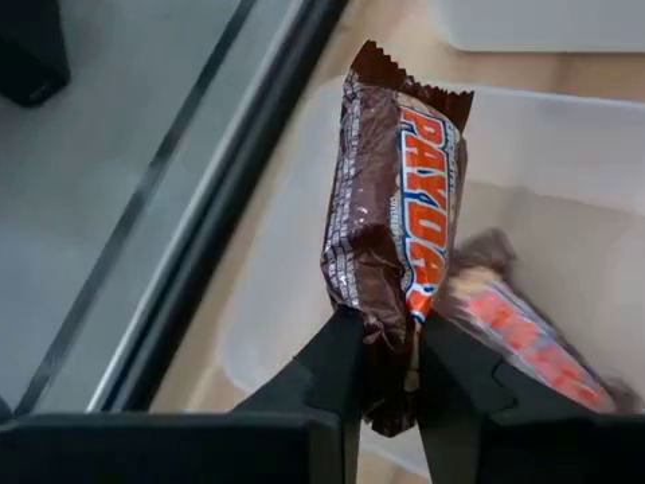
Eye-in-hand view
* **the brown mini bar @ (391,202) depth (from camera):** 10 centimetres
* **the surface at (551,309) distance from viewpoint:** 18 centimetres
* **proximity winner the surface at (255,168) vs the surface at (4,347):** the surface at (255,168)
